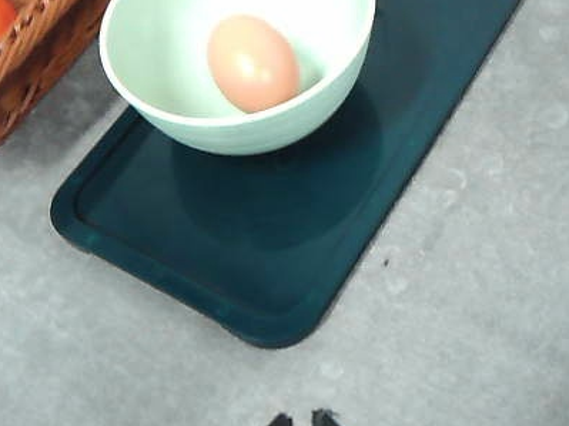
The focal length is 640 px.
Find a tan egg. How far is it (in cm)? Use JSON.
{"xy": [253, 63], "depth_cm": 31.5}
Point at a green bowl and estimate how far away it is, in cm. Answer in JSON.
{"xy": [174, 84], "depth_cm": 33.4}
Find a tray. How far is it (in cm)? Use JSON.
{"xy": [301, 211], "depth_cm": 32.4}
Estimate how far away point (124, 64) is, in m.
0.305
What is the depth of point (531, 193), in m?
0.313
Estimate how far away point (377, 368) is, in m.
0.288
